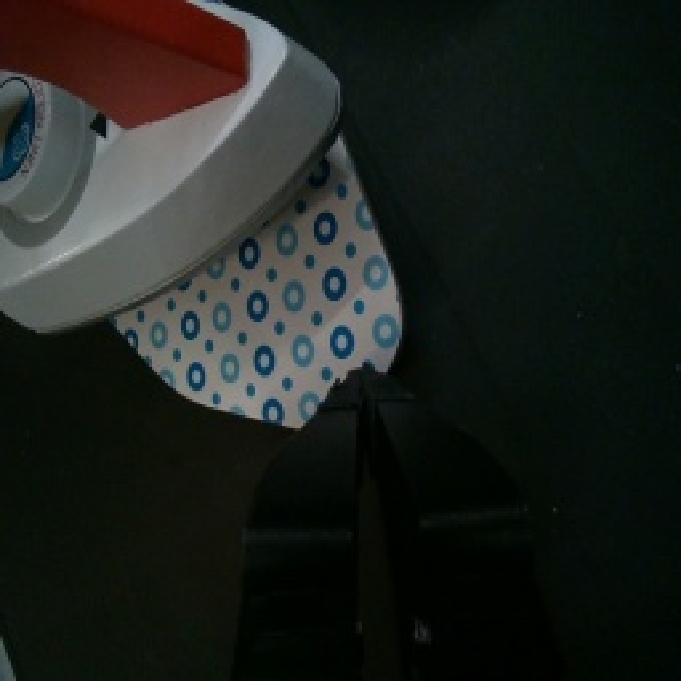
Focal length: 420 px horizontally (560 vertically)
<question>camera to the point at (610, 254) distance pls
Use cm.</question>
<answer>about 15.6 cm</answer>
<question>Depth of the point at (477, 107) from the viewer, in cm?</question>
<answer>about 17.1 cm</answer>
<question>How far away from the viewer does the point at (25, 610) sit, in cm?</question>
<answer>about 25.2 cm</answer>
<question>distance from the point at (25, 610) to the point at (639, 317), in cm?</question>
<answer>about 34.4 cm</answer>
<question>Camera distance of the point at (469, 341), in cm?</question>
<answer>about 17.2 cm</answer>
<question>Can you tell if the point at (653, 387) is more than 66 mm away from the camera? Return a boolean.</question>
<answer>true</answer>
